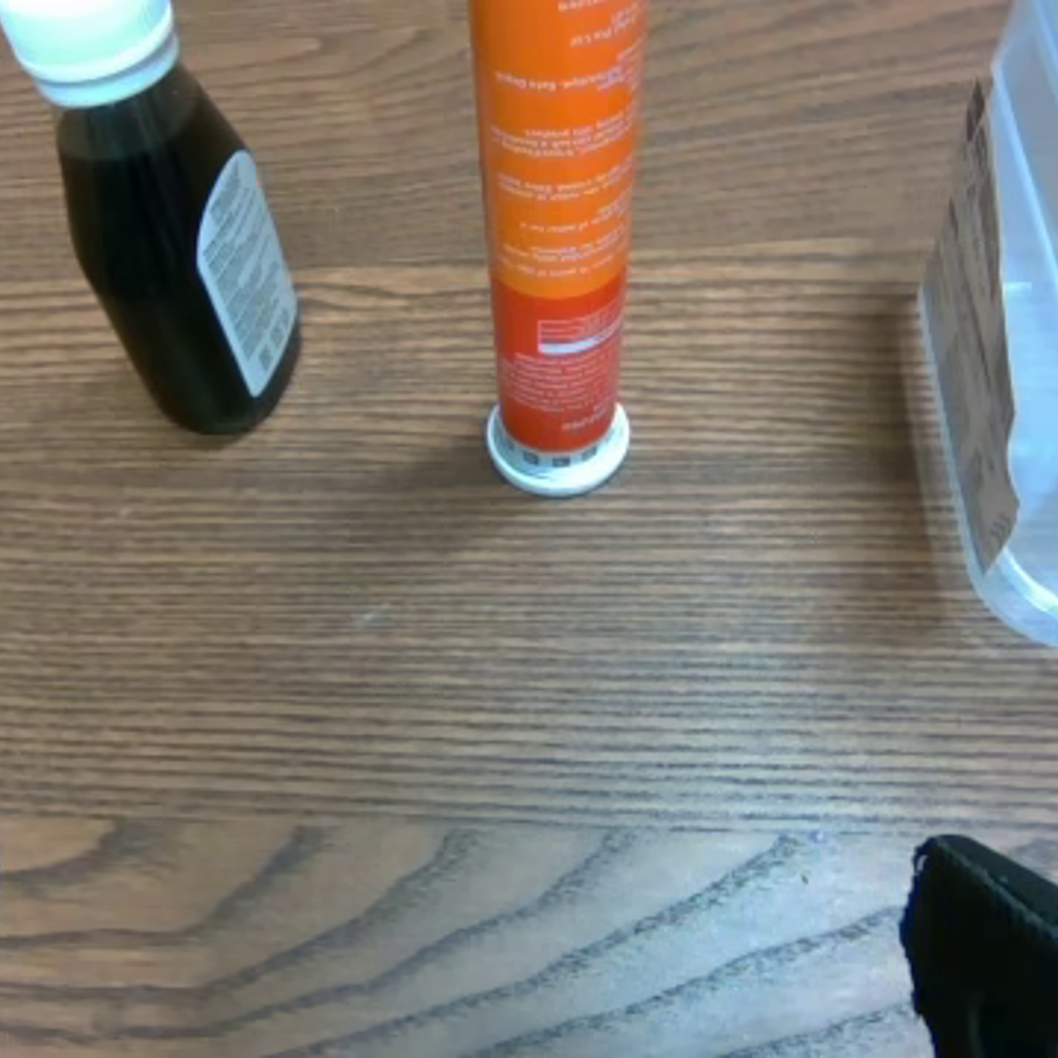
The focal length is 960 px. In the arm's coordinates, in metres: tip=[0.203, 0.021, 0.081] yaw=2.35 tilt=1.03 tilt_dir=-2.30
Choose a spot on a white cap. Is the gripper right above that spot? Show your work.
White cap: at (86, 48)
Going straight down, the gripper lands at: (487, 994)
Offset right in the image ≈ -0.064 m
Offset up in the image ≈ 0.139 m
Image right, in the arm's axes = (cos(yaw), sin(yaw)) = (cos(2.35), sin(2.35)) = (-0.703, 0.711)
Image up, in the arm's axes = (-sin(yaw), cos(yaw)) = (-0.711, -0.703)
Move = offset right · image right + offset up · image up = -0.064 · (-0.703, 0.711) + 0.139 · (-0.711, -0.703) = (-0.054, -0.143) m
Goal = tip + move = (0.203, 0.021) + (-0.054, -0.143) = (0.149, -0.122) m
Distance to move = √((-0.054)² + (-0.143)²) = 0.153 m
Lined up (within 0.02 m)? 0.153 ≥ 0.02, so no
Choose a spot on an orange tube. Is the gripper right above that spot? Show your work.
Orange tube: at (556, 45)
Going straight down, the gripper lands at: (487, 994)
Offset right in the image ≈ 0.018 m
Offset up in the image ≈ 0.110 m
Image right, in the arm's axes = (cos(yaw), sin(yaw)) = (cos(2.35), sin(2.35)) = (-0.703, 0.711)
Image up, in the arm's axes = (-sin(yaw), cos(yaw)) = (-0.711, -0.703)
Move = offset right · image right + offset up · image up = 0.018 · (-0.703, 0.711) + 0.110 · (-0.711, -0.703) = (-0.091, -0.065) m
Goal = tip + move = (0.203, 0.021) + (-0.091, -0.065) = (0.112, -0.044) m
Distance to move = √((-0.091)² + (-0.065)²) = 0.112 m
Lined up (within 0.02 m)? 0.112 ≥ 0.02, so no
